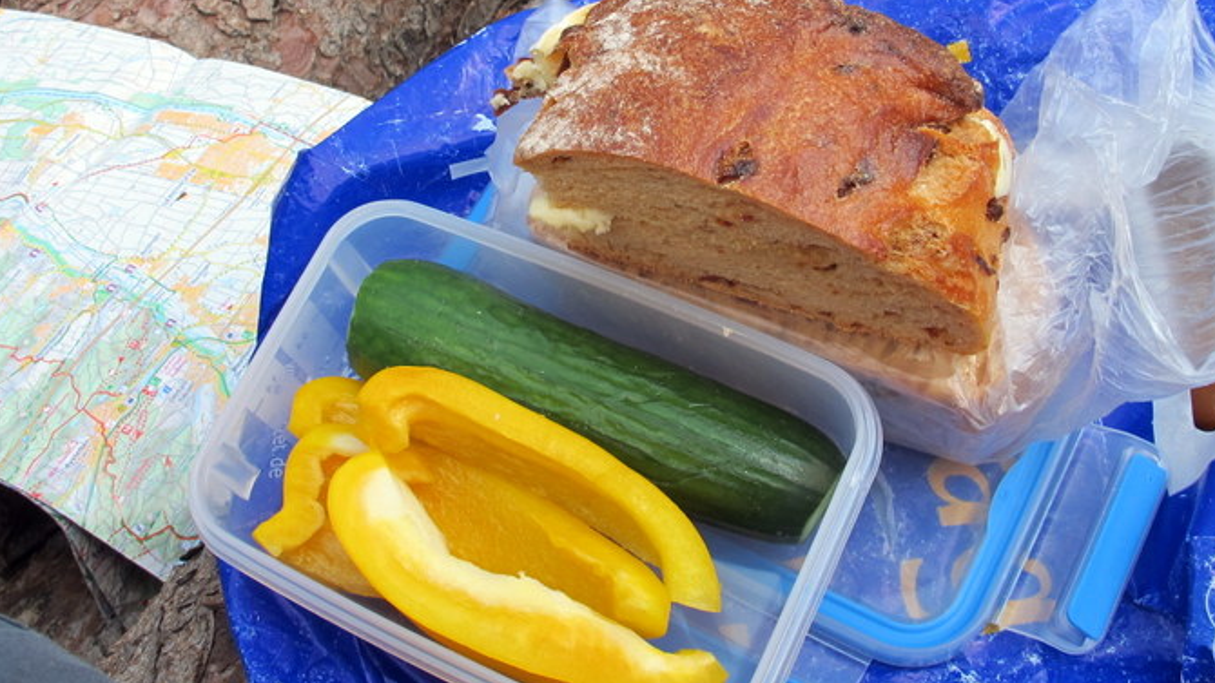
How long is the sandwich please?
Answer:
~5.8 inches
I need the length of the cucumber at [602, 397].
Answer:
~5.9 inches
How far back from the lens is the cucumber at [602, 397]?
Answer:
~18.0 inches
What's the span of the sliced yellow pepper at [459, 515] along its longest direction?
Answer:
~4.6 inches
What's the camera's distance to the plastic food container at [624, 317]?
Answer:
~19.6 inches
